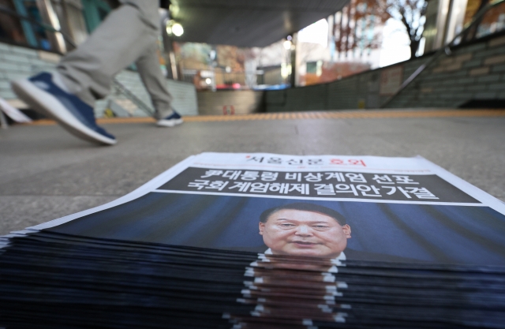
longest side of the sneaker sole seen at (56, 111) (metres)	0.274
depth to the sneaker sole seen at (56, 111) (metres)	0.613
